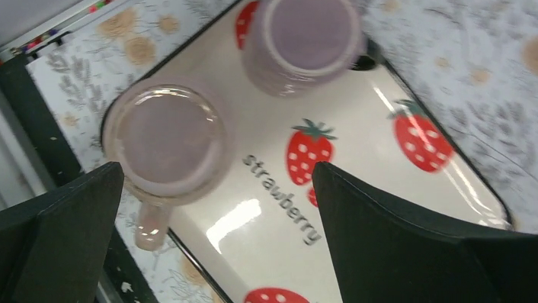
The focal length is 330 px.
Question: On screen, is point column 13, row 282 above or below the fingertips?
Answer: Below.

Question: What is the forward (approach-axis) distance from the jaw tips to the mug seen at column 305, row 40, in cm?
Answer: 11.7 cm.

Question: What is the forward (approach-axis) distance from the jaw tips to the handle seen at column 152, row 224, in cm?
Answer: 1.1 cm.

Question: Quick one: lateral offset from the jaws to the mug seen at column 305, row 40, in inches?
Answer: Right by 2.4 in.

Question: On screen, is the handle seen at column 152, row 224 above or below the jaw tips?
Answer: Below.

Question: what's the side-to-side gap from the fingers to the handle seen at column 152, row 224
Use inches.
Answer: Left by 1.9 in.

